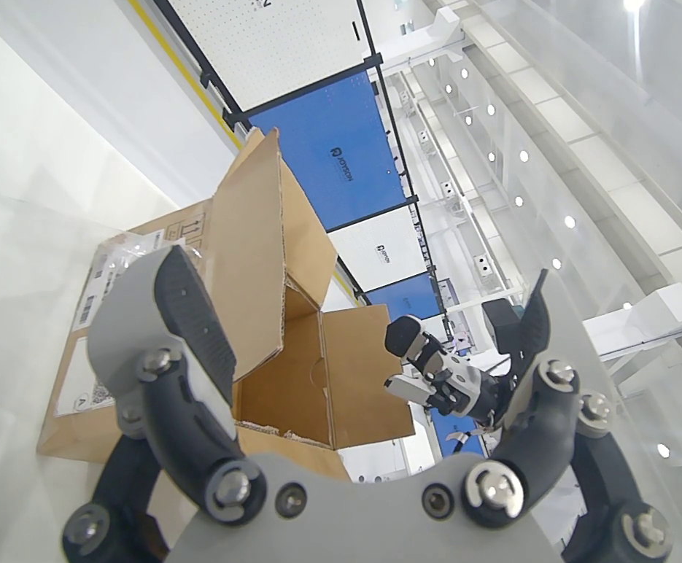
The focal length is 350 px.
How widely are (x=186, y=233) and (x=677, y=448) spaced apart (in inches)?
311.57

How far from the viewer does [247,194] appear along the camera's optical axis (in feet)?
1.007

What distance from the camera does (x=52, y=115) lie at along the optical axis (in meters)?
0.409

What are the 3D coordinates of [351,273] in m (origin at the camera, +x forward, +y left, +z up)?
(3.994, -0.134, 0.100)

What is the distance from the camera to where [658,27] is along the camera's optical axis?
392.7cm

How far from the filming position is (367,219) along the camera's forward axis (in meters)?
3.355

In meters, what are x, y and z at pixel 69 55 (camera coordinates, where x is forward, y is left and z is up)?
(1.277, 1.048, 0.864)

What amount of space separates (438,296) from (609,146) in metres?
4.086

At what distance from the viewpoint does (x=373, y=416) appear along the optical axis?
53.2cm

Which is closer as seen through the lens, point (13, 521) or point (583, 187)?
point (13, 521)

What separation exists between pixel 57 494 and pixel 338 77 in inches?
98.81

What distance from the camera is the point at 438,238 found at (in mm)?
7513

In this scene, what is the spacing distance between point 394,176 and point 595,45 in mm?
5044

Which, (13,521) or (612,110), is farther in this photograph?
(612,110)

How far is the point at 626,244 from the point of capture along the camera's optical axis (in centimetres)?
520.8

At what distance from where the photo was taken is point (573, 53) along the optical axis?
529.1 centimetres

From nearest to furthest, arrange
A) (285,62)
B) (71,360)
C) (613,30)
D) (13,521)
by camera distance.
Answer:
(13,521), (71,360), (285,62), (613,30)

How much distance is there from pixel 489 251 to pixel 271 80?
20.993 ft

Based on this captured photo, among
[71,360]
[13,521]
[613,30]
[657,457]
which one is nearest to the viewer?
[13,521]

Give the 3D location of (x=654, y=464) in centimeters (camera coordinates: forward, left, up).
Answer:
(540.3, -526.2, -312.8)

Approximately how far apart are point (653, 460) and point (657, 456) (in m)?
0.090

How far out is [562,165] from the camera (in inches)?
232.33
